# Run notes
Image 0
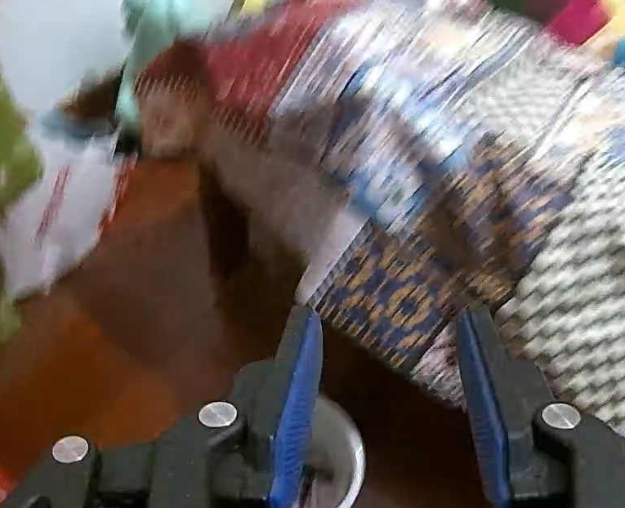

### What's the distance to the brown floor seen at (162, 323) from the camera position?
84.5 centimeters

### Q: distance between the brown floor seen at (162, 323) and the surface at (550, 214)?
65.5 centimeters

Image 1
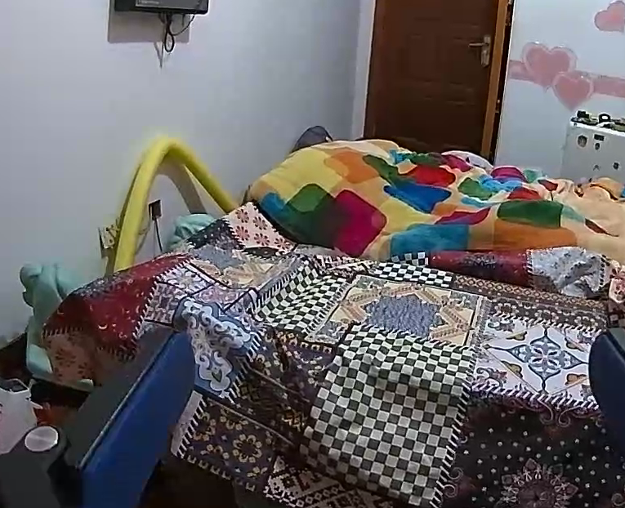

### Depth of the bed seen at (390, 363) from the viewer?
68.4 centimeters

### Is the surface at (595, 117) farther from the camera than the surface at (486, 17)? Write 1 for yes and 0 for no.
0

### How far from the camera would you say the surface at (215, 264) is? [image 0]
88.3 centimeters

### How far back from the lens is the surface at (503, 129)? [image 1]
245.9 centimeters

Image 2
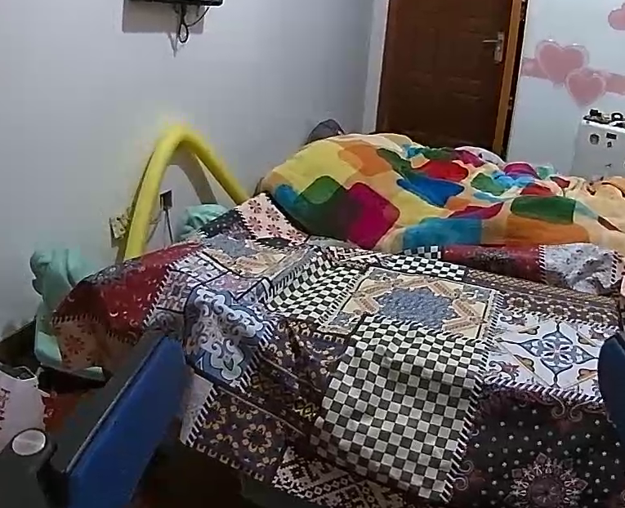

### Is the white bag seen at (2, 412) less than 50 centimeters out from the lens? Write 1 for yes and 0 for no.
0

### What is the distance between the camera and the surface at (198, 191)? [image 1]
200.0 centimeters

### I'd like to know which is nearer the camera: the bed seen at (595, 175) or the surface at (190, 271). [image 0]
the bed seen at (595, 175)

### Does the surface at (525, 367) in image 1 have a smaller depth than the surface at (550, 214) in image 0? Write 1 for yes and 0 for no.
0

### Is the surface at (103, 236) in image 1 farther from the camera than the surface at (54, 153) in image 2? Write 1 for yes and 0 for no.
1

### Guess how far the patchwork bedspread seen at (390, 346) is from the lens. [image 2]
70.0 centimeters

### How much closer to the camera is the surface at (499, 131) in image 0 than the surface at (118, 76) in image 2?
92.2 centimeters

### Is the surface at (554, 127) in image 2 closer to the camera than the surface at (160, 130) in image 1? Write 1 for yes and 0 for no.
0

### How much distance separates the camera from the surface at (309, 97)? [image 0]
47.2 centimeters

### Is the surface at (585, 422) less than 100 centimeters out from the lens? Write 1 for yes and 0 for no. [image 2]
1

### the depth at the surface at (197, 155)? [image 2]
180.7 centimeters

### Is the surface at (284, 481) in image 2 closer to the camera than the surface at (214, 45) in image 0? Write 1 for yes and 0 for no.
0

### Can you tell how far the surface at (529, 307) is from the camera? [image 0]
42.4 centimeters

